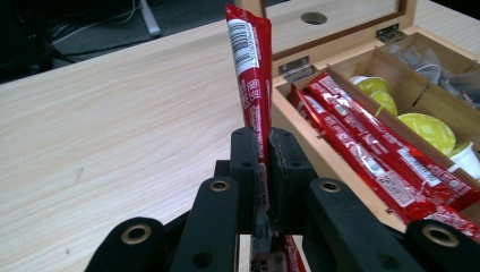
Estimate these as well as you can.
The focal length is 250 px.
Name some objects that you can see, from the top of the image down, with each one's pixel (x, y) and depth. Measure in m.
white power strip: [154, 31], 1.555 m
wooden box: [344, 40], 0.262 m
yellow-green creamer cup: [368, 85], 0.264 m
yellow-green creamer cup: [383, 99], 0.251 m
yellow-green creamer cup: [431, 129], 0.232 m

